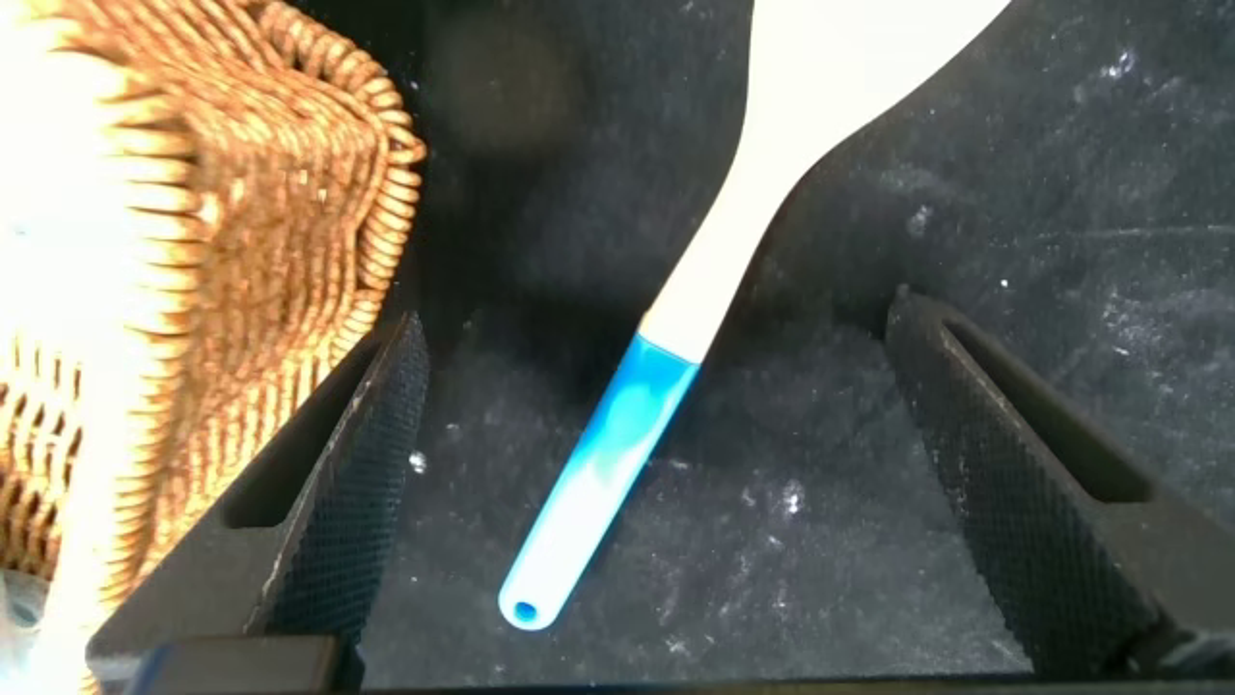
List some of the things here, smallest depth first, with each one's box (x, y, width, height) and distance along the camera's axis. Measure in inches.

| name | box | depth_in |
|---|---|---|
| brown wicker basket | [0, 0, 425, 637] | 2.9 |
| white spatula | [500, 0, 507, 629] | 4.2 |

